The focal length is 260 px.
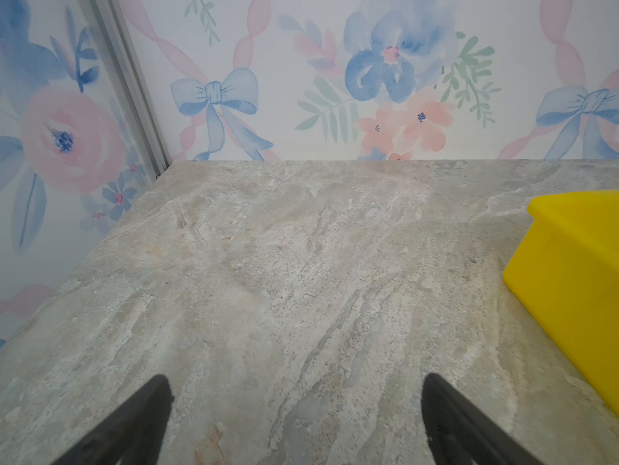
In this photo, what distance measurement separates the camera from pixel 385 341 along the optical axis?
8.16 inches

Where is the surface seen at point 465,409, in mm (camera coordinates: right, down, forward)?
(44, 47, 75)

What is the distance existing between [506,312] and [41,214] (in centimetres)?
48.1

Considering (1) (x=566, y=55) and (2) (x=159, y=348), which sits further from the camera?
(1) (x=566, y=55)

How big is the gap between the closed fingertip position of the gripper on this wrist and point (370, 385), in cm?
11.2

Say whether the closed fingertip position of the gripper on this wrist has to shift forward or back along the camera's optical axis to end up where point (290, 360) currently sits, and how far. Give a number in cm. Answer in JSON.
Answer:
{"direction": "forward", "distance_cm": 10.2}

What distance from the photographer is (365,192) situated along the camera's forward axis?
372 mm

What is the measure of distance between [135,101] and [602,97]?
0.70 meters

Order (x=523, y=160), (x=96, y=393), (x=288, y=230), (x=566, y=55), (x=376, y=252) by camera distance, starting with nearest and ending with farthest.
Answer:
(x=96, y=393), (x=376, y=252), (x=288, y=230), (x=566, y=55), (x=523, y=160)

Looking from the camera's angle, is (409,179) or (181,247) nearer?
(181,247)

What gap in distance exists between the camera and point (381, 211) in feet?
1.11

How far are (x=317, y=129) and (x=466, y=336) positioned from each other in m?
0.35

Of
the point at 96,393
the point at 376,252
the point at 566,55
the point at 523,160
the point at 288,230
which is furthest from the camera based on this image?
the point at 523,160

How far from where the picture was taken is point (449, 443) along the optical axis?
81 millimetres

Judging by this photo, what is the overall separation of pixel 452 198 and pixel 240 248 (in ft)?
0.93

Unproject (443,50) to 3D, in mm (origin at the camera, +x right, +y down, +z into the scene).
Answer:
(189, -240, 381)

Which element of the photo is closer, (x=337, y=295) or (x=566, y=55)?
(x=337, y=295)

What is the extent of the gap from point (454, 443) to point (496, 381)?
0.469ft

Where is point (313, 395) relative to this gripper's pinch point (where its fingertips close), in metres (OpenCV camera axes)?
(0.008, 0.052, 0.085)

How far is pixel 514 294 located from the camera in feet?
0.78

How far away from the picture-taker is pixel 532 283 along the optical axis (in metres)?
0.22

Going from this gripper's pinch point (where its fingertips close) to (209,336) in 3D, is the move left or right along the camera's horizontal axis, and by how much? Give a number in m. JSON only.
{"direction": "left", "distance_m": 0.078}

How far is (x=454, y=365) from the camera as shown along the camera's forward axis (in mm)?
193

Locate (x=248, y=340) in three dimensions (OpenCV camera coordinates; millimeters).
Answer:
(-50, 81, 208)

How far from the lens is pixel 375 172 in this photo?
1.364 ft

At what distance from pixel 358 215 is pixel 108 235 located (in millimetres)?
311

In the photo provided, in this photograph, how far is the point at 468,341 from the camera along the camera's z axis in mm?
206
